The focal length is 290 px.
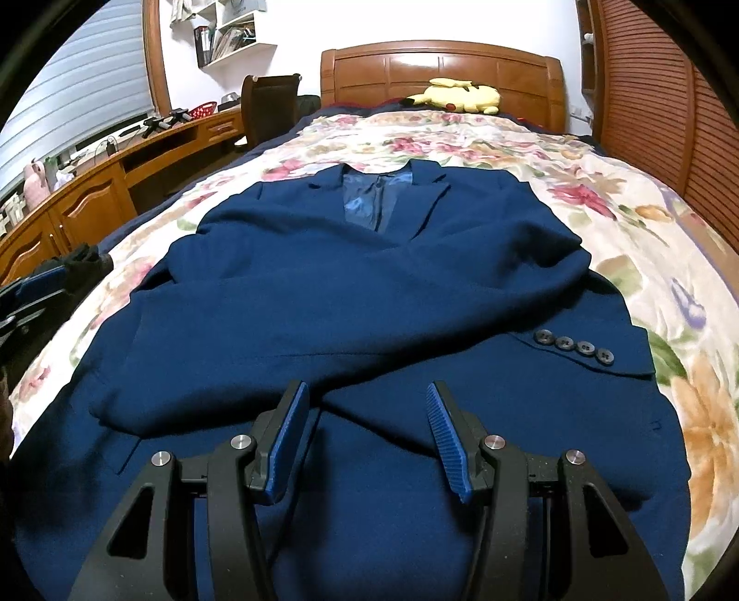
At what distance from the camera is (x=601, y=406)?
0.350 ft

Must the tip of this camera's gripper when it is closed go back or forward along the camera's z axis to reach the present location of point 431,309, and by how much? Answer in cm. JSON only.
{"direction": "forward", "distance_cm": 3.5}

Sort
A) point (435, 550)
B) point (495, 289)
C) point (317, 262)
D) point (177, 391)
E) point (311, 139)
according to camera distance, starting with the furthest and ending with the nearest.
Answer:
1. point (311, 139)
2. point (317, 262)
3. point (495, 289)
4. point (177, 391)
5. point (435, 550)

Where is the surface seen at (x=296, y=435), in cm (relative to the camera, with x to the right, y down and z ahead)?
(-2.5, 4.3, 9.4)

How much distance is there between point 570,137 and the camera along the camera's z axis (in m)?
0.928

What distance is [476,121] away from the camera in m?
1.001

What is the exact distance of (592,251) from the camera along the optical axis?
242 mm

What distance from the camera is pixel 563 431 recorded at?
0.343 feet

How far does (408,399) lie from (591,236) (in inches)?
12.51

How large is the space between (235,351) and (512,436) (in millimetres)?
158

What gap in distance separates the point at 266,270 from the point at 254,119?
45.20 inches

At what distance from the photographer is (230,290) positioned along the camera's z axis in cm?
20.5

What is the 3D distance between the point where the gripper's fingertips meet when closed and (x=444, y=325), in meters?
0.059

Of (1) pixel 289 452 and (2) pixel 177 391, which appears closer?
(1) pixel 289 452

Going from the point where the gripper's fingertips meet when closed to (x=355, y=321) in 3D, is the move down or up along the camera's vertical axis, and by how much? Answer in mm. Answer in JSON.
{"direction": "up", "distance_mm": 33}

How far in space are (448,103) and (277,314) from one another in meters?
1.433

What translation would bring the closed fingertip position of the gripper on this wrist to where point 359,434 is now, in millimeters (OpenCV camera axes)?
(-5, 22, 3)

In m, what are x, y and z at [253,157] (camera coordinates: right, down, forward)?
(-0.386, -0.537, 0.820)

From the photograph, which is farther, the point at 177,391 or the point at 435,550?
the point at 177,391

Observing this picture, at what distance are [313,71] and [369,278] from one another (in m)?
1.939

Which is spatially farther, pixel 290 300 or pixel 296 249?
pixel 296 249

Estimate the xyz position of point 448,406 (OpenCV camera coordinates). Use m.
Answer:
(0.029, 0.033, 0.096)

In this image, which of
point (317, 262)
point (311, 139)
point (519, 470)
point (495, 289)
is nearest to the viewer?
point (519, 470)

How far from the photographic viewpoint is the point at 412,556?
8.1 centimetres

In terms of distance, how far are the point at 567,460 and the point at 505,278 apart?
140mm

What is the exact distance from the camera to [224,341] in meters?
0.169

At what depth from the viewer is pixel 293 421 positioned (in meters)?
0.093
